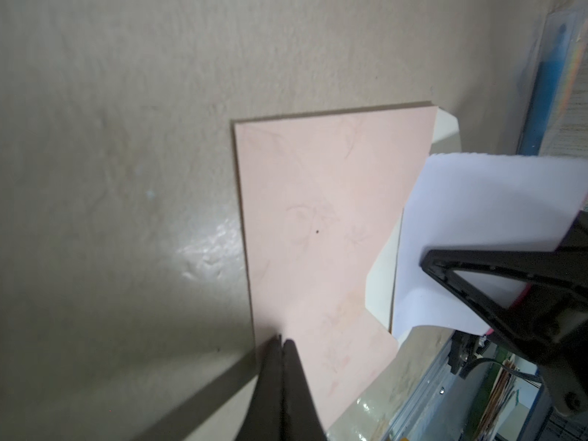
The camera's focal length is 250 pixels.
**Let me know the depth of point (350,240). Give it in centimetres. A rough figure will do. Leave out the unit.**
11

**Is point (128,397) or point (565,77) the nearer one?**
point (128,397)

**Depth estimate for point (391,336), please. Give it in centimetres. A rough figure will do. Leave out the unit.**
17

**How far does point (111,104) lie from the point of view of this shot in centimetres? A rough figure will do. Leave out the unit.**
5

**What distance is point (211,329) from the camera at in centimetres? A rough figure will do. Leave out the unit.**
8

